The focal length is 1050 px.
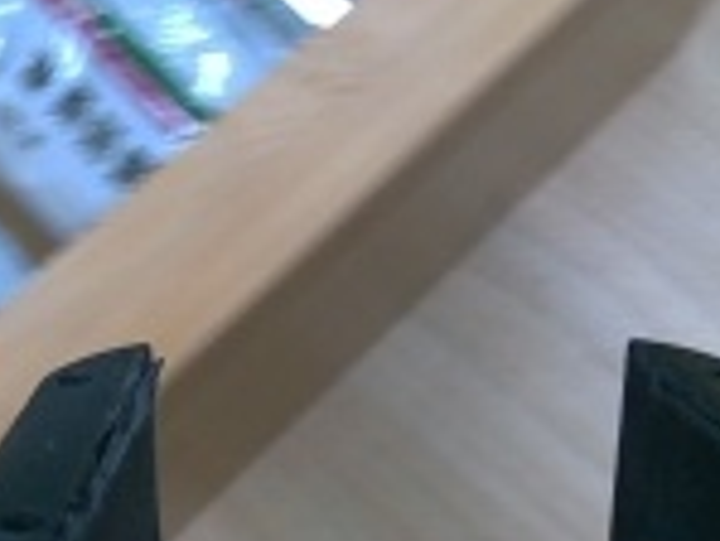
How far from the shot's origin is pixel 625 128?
249 mm

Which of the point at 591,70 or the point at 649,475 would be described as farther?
the point at 591,70

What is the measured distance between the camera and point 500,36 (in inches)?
6.14

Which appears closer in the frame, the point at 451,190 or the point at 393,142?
the point at 393,142

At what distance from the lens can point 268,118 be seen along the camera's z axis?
0.493 feet

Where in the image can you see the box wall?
(442, 181)

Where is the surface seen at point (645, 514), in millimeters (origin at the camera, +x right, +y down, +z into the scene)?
(26, 22, 96)

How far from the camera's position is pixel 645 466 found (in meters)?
0.10

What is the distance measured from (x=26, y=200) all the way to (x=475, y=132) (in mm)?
73

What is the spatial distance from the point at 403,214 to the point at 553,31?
1.41 inches

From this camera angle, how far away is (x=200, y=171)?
0.482ft

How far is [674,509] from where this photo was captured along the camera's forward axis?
90mm

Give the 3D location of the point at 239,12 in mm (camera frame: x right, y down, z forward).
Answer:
(-20, -42, 172)

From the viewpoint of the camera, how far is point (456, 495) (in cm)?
22.0

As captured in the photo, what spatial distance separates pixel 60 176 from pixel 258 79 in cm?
4.1

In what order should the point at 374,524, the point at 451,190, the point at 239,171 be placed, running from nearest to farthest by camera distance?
the point at 239,171 < the point at 451,190 < the point at 374,524

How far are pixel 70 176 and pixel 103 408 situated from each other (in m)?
0.09

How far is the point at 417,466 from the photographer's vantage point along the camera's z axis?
0.22m
